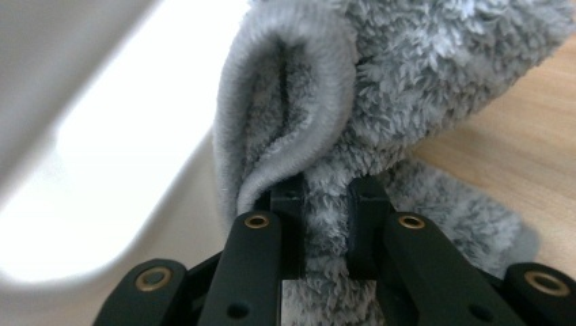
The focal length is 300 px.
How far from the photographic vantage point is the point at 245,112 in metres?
0.085

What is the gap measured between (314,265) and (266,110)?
0.048m

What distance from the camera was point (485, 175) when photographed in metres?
0.128

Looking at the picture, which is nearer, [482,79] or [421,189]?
[482,79]

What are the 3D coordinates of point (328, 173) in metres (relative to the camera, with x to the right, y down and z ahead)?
(0.012, 0.003, 0.088)

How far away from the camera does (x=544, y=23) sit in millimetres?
72

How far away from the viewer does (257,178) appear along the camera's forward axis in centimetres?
9.1

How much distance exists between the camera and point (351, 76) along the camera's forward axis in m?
0.078

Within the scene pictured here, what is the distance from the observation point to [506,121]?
13.5 centimetres

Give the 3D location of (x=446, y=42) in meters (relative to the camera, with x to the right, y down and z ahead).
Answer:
(0.041, -0.031, 0.075)

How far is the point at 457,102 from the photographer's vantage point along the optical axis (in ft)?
0.268

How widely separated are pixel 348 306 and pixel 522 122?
116 mm

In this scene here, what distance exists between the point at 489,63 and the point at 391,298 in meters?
0.065

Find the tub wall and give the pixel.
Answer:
[102,170]

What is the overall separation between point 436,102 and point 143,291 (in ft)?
0.277

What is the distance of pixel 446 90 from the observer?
0.080 meters

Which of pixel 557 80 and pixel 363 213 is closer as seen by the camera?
pixel 363 213

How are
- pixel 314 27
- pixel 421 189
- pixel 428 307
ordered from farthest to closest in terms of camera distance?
pixel 421 189 > pixel 314 27 > pixel 428 307
